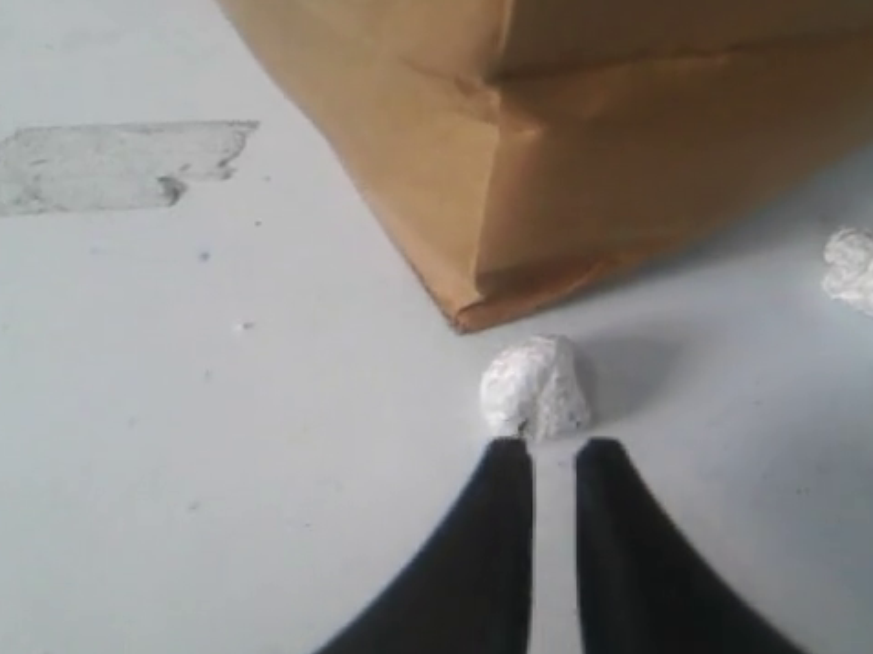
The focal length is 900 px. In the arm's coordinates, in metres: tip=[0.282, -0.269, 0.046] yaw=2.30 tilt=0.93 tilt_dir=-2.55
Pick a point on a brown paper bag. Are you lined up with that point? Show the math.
Brown paper bag: pixel (566, 85)
Spot straight below the gripper: (522, 560)
Offset right in the picture: about -0.005 m (as if seen from straight overhead; perspective puts the point's pixel right of the landing spot)
Offset up in the picture: about 0.042 m
Picture right, in the arm's axes = (cos(yaw), sin(yaw)) = (cos(2.30), sin(2.30)) = (-0.666, 0.746)
Picture up, in the arm's axes = (-sin(yaw), cos(yaw)) = (-0.746, -0.666)
Move = offset right * picture right + offset up * picture up = -0.005 * (-0.666, 0.746) + 0.042 * (-0.746, -0.666) = (-0.028, -0.032) m
New position = tip + move = (0.282, -0.269) + (-0.028, -0.032) = (0.254, -0.301) m
Length of the move = sqrt((-0.028)^2 + (-0.032)^2) = 0.043 m
Lined up (within 0.02 m)? 0.043 >= 0.02, so no
